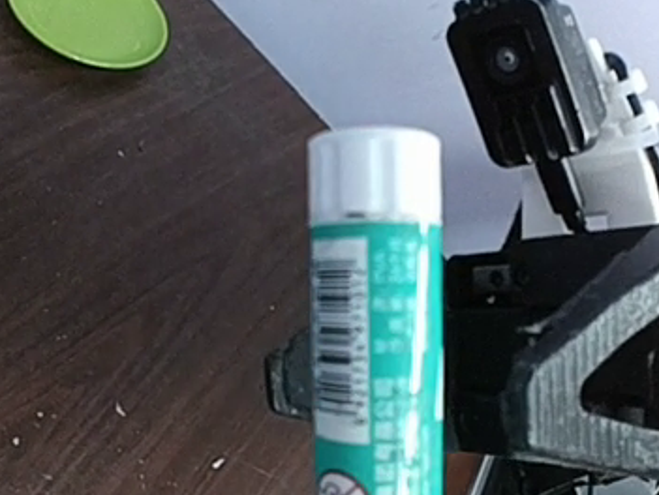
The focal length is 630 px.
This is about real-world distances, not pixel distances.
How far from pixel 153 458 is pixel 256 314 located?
142mm

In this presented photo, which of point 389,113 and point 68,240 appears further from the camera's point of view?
point 389,113

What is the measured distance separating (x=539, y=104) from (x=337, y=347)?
0.388 ft

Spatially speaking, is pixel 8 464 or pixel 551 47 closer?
pixel 551 47

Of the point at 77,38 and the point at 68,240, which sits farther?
the point at 77,38

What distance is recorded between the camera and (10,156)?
38.4 cm

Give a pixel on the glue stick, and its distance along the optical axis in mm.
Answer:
(374,392), 82 mm

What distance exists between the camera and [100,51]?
48.2 centimetres

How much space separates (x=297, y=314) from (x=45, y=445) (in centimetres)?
22.4

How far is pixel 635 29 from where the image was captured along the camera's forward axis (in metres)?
0.534

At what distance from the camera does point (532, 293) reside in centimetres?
18.0

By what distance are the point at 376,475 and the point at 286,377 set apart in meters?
0.074

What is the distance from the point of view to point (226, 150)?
0.527 metres

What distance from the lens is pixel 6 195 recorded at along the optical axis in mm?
368

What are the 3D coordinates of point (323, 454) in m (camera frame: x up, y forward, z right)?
(-0.029, 0.085, -0.001)

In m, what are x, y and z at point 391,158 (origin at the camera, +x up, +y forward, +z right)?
(0.012, 0.084, 0.008)

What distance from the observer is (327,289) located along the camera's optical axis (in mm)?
84

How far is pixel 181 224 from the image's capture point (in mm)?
453
